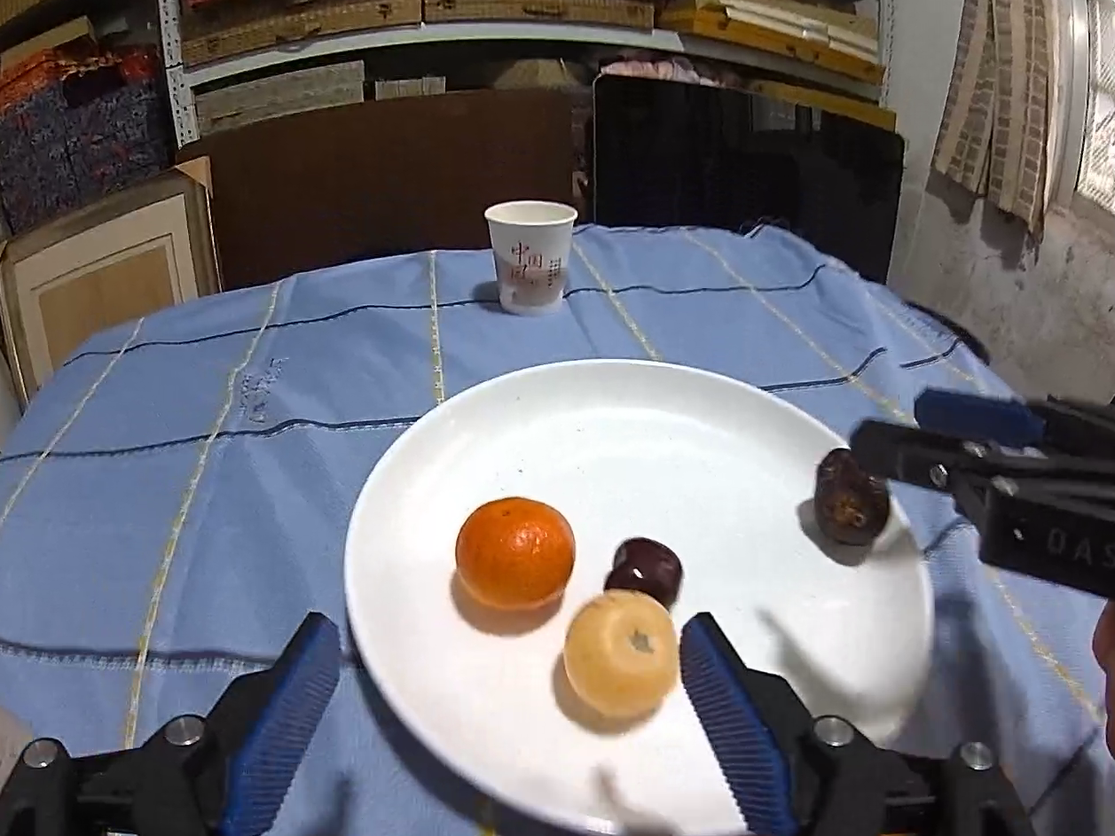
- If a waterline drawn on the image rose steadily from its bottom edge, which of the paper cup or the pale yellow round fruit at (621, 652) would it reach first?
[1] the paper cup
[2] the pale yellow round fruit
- 2
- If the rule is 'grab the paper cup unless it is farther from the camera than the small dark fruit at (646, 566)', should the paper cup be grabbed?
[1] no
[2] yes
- 1
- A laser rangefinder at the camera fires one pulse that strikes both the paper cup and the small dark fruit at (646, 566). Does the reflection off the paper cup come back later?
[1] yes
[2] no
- 1
